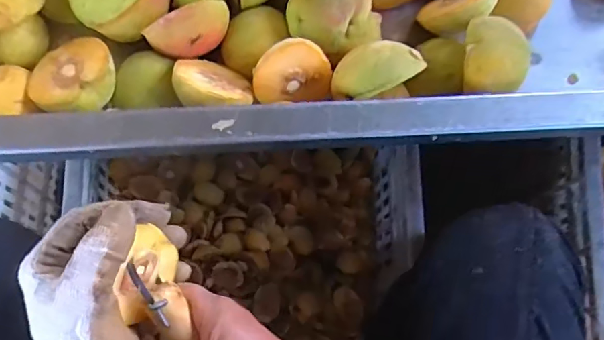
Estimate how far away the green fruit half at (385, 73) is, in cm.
34.0
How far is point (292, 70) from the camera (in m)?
0.349
